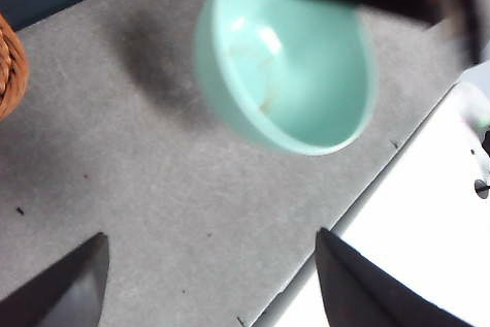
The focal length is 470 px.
> how far from the bowl @ x=285, y=73 are the gripper tips right now
I need it in inches.
9 inches
